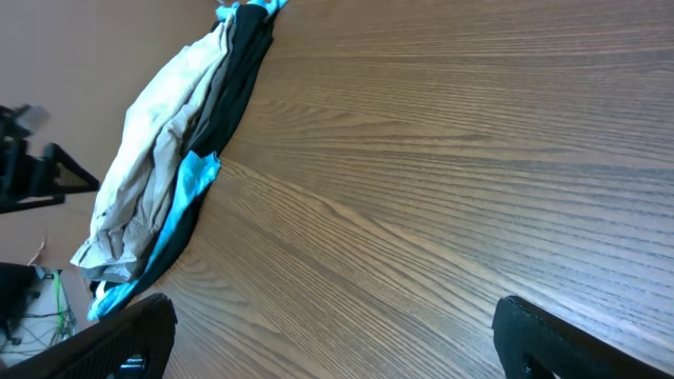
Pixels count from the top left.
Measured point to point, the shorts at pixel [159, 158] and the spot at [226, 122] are 0.131 metres apart.
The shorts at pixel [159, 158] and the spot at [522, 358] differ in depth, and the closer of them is the spot at [522, 358].
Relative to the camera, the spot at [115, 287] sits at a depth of 0.594 metres.
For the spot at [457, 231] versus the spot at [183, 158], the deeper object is the spot at [183, 158].
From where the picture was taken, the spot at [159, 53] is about 0.832 metres away.
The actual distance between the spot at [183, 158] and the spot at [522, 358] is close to 0.617 metres.
